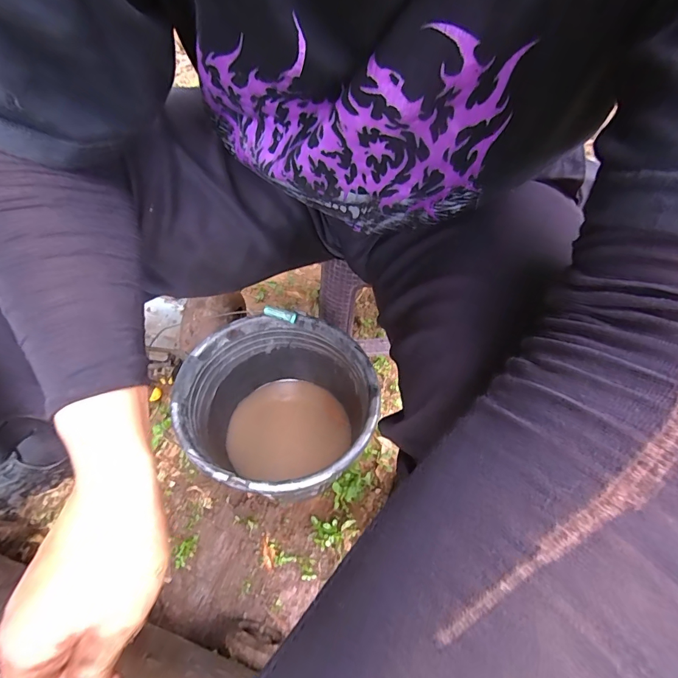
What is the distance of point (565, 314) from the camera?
145mm

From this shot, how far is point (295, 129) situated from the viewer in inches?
11.57

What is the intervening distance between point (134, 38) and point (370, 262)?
0.280 metres

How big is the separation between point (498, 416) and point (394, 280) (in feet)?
0.870

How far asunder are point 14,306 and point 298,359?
455mm

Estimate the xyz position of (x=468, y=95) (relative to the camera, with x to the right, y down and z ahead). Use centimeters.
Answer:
(6.9, -12.9, 21.2)

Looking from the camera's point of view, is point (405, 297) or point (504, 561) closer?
point (504, 561)

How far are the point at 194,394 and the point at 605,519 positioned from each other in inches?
22.20

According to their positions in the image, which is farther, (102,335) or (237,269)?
(237,269)

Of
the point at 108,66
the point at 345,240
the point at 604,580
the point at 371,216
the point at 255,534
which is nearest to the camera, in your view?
the point at 604,580

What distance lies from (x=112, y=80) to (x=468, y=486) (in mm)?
277

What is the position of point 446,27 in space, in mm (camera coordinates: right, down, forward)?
(48, -141, 181)

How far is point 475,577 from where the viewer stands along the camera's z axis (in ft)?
0.291

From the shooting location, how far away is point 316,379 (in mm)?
703

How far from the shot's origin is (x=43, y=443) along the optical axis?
57.6 centimetres

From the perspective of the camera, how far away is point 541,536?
89 mm

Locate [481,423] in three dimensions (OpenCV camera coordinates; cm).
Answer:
(4.7, 2.8, 13.3)

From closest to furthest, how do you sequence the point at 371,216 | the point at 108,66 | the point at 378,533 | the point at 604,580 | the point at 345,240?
the point at 604,580 → the point at 378,533 → the point at 108,66 → the point at 371,216 → the point at 345,240

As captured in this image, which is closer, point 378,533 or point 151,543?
point 378,533

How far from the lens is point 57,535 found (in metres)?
0.232

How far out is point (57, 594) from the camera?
212mm

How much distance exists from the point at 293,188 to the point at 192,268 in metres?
0.173

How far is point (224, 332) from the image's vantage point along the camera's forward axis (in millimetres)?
605
